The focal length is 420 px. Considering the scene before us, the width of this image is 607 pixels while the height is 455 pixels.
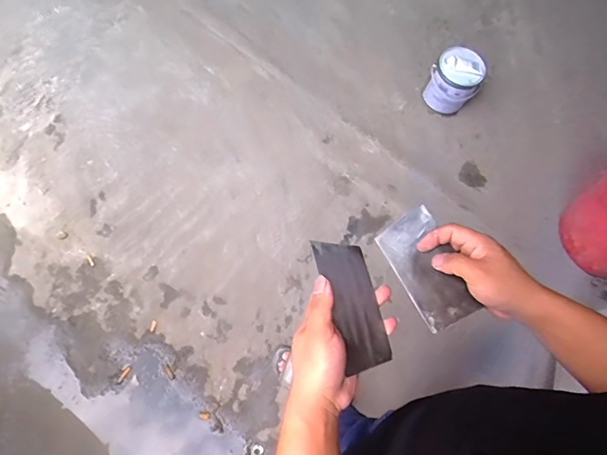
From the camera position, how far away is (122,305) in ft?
4.340

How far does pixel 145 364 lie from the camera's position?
1272 mm

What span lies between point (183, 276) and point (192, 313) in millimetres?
120

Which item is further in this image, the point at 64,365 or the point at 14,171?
the point at 14,171

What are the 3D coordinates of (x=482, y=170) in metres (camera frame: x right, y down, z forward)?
(0.647, -0.206, 1.517)

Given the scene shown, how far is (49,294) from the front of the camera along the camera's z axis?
1319 mm

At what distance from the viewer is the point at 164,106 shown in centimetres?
145.3

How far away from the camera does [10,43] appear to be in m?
1.536

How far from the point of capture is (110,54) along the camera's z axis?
4.915 ft

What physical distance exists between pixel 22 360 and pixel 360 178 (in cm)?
116.6

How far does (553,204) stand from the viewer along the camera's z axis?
1.406 meters

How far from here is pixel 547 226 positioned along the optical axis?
142.2 centimetres

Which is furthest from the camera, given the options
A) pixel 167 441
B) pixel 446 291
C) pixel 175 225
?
pixel 175 225

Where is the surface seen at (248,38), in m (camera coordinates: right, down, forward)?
(-0.208, -0.712, 1.590)

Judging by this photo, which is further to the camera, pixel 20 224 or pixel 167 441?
pixel 20 224

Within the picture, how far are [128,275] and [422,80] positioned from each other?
1.234 m

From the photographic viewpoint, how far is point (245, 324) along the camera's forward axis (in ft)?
4.270

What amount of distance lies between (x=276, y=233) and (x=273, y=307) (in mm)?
230

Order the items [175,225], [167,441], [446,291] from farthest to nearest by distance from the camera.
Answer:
[175,225] > [167,441] > [446,291]

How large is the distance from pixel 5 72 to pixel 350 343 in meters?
1.729

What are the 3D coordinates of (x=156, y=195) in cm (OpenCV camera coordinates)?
(-48.4, -10.5, 138.4)

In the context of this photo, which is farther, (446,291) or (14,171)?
(14,171)

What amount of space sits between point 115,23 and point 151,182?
642mm
